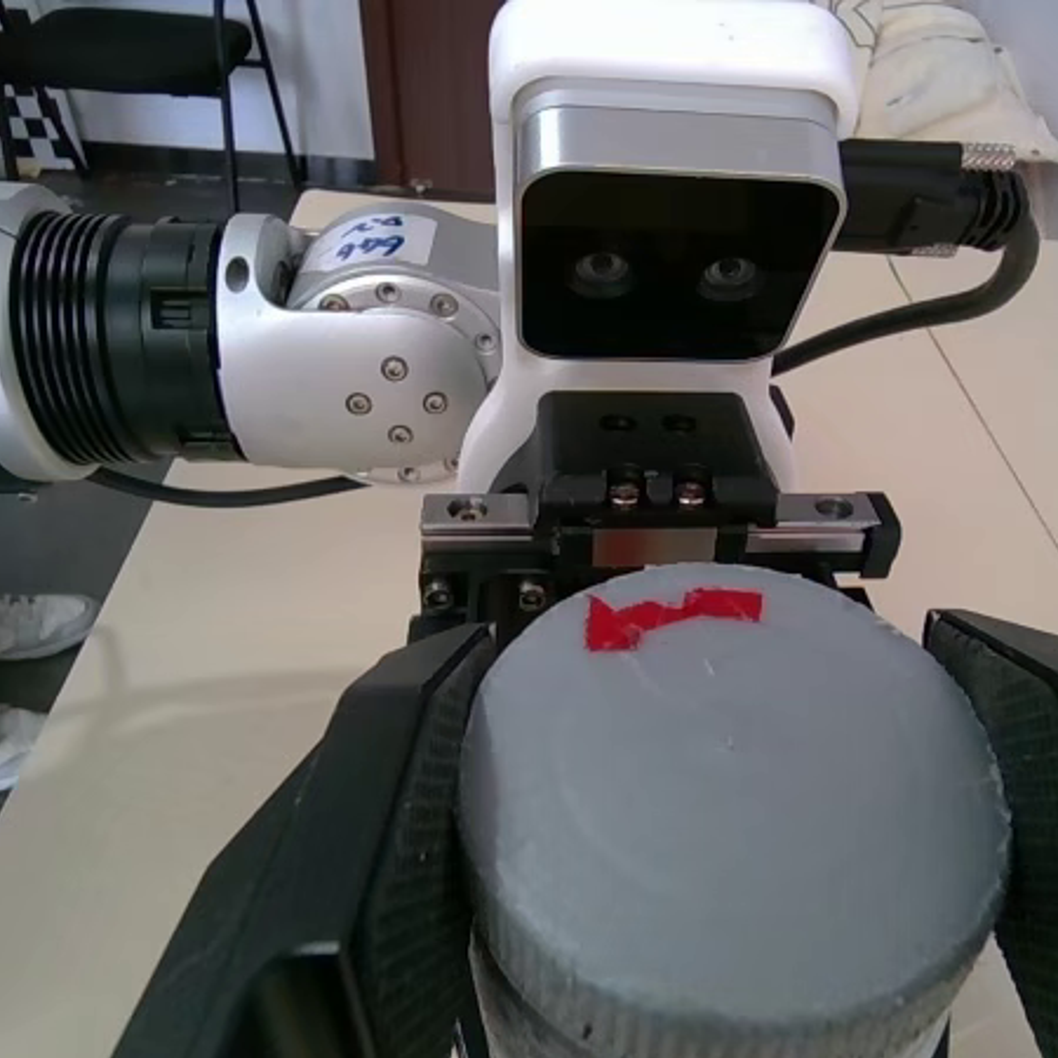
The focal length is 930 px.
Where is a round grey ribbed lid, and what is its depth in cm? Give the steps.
Pixel: (734, 824)
Endpoints: (462, 783), (1002, 873)
Size in the image = √((1002 - 462)² + (873 - 783)²) = 547 px
Physical size ≈ 4.5 cm
Depth = focal length × physical size / size in the image = 930 × 4.5 / 547 = 7.7 cm
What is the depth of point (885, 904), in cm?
7.1
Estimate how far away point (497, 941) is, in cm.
7.2
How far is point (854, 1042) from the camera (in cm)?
6.6
